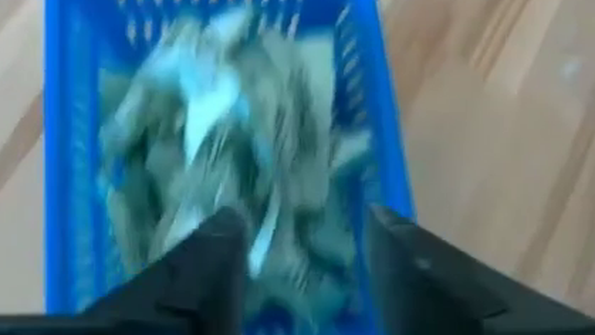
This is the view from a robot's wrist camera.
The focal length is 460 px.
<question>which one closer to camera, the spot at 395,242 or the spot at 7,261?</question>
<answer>The spot at 395,242.</answer>
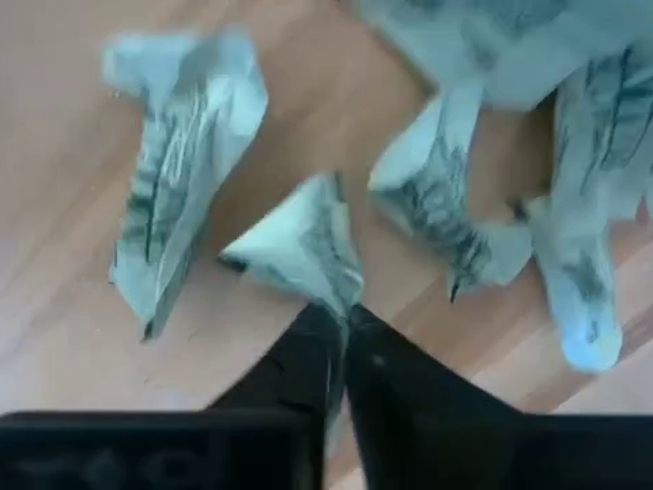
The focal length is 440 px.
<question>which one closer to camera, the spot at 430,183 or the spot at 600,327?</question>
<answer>The spot at 430,183.</answer>
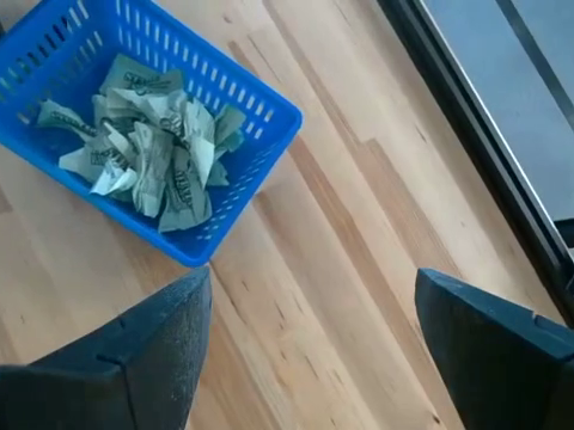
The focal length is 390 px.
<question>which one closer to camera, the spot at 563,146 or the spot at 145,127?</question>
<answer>The spot at 145,127.</answer>
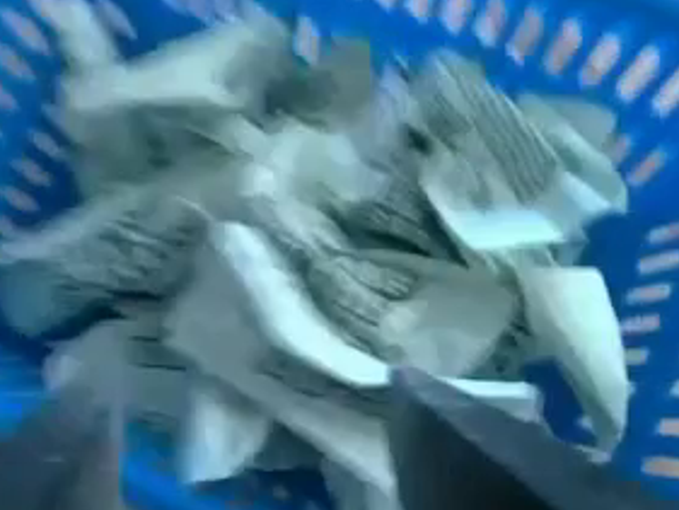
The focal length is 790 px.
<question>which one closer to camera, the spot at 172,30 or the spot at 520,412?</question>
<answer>The spot at 520,412.</answer>
